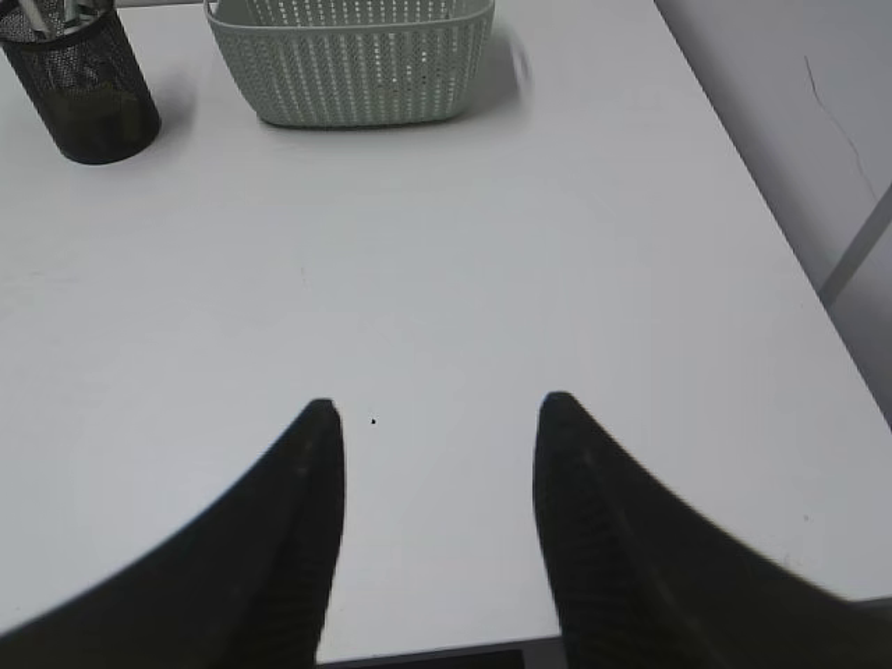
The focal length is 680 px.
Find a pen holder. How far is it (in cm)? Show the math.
Location: (85, 96)
Endpoints: (26, 94), (132, 51)
Apparent span = √((132 - 26)² + (94 - 51)²) = 114 px
True span ≈ 7.4 cm
Depth = focal length · true span / apparent span = 680 · 7.4 / 114 = 44.1 cm
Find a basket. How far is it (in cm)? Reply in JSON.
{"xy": [350, 63], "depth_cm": 46.1}
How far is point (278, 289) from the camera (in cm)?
42.4
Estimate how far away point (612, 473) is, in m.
0.091
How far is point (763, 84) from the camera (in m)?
0.501
